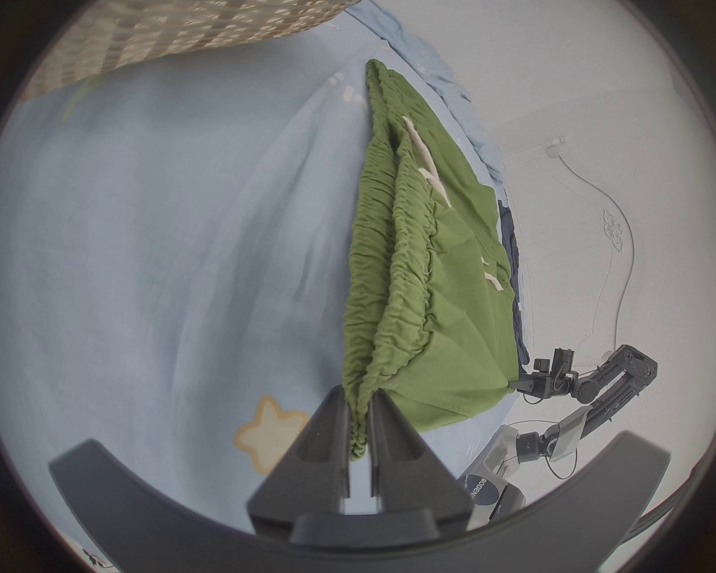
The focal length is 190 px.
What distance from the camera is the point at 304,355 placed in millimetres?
84

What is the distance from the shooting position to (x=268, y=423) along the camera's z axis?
2.66 inches

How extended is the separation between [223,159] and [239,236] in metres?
0.039

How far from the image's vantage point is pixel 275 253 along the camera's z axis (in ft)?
0.265

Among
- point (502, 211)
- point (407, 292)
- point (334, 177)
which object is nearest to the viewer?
point (407, 292)

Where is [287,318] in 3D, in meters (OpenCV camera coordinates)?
(-0.031, 0.013, 0.081)

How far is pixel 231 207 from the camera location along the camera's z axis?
2.72 inches

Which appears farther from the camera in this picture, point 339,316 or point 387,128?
point 387,128

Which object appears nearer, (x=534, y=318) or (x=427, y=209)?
(x=427, y=209)

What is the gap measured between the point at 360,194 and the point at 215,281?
0.083 meters

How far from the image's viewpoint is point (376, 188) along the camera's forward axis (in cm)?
10.3

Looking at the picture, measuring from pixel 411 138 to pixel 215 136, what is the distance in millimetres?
134

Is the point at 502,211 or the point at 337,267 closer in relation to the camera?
the point at 337,267

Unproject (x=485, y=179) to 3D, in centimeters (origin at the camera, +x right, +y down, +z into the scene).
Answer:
(42.9, -36.2, 52.6)

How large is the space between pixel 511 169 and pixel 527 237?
526 mm

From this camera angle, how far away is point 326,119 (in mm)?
108

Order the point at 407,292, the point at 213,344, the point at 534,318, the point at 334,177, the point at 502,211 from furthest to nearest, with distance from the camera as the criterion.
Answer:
1. the point at 534,318
2. the point at 502,211
3. the point at 334,177
4. the point at 407,292
5. the point at 213,344

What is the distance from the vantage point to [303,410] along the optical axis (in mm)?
79

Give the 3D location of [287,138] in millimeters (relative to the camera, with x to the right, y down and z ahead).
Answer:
(-39, -83, 88)

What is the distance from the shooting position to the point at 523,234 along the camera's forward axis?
32.93 inches

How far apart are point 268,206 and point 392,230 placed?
62mm

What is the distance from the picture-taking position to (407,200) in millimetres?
95

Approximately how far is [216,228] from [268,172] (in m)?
0.038
